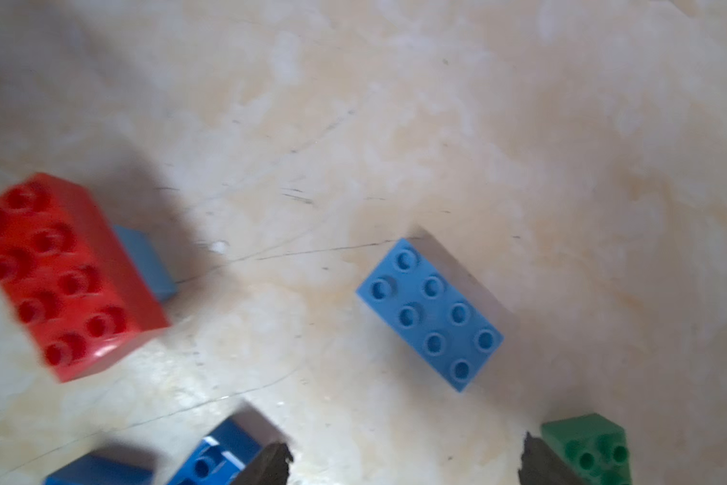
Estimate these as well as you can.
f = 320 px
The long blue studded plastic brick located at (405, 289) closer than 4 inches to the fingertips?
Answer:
yes
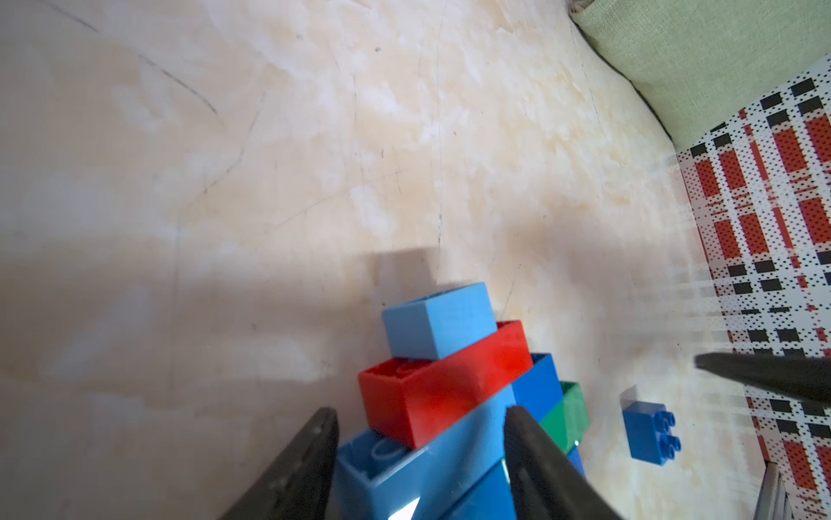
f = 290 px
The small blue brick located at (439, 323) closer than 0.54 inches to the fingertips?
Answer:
no
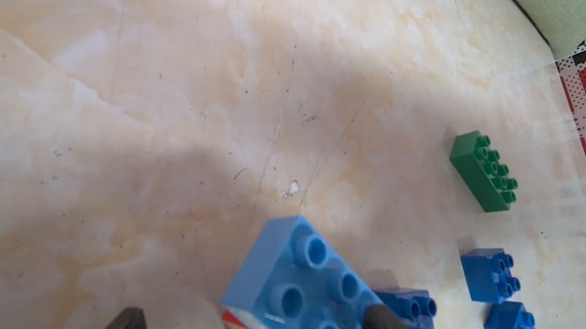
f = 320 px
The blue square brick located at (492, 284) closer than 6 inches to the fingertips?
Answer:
no
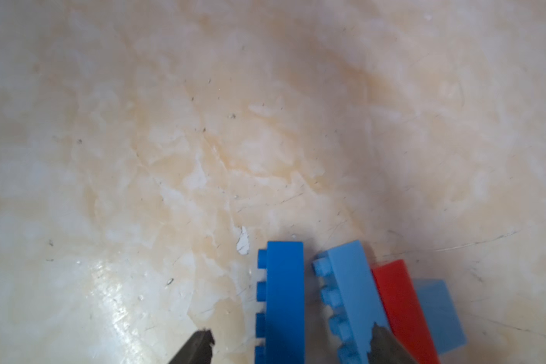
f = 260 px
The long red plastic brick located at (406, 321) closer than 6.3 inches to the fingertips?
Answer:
yes
